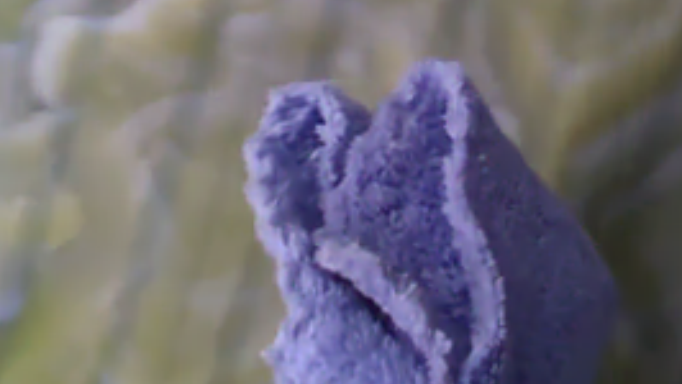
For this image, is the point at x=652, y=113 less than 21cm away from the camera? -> No
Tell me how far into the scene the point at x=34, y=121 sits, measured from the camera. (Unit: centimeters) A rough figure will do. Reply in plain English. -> Seen from the camera, the point at x=34, y=121 lies at a depth of 42cm.
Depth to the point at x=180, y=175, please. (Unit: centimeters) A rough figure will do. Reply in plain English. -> The distance from the camera to the point at x=180, y=175 is 42cm.
